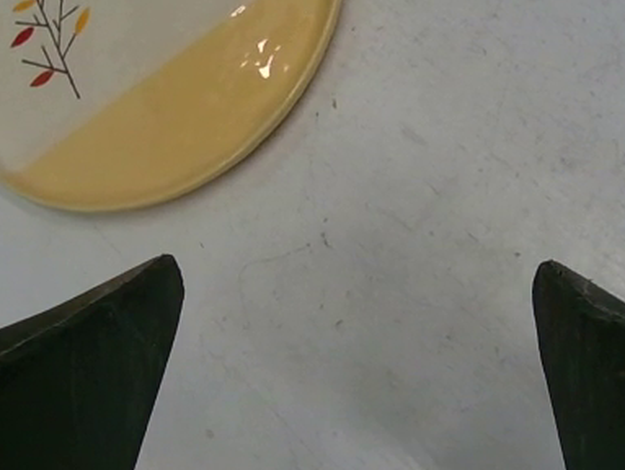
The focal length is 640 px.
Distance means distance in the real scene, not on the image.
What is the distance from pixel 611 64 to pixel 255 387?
0.184 m

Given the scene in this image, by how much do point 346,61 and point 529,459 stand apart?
0.556ft

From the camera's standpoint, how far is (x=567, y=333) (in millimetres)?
123

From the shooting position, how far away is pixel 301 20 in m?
0.272

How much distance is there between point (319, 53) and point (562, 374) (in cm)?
18.2

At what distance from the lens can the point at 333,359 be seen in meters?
0.244

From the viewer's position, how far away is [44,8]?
0.330 metres

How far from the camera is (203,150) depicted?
0.275 m

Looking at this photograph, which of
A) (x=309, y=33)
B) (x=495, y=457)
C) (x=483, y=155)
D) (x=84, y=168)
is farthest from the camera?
(x=84, y=168)

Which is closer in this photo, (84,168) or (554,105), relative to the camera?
(554,105)

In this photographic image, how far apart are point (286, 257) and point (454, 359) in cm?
7.7

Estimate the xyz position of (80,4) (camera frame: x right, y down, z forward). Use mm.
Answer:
(-114, -114, 323)

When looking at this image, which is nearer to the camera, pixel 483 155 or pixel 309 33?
pixel 483 155

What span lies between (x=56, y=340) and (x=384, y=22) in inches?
8.12

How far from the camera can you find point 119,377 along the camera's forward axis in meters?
0.123

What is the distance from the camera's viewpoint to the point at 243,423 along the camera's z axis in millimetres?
252

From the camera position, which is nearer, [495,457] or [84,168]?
[495,457]

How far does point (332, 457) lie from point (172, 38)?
0.644 feet

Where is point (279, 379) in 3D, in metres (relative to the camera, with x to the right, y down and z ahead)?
(-0.012, 0.055, 0.250)

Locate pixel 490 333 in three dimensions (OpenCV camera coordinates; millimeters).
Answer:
(64, 35, 226)

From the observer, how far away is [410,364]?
234mm

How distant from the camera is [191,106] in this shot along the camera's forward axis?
28.2 cm

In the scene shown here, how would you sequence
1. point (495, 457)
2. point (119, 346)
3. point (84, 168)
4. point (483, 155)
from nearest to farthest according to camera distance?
point (119, 346), point (495, 457), point (483, 155), point (84, 168)
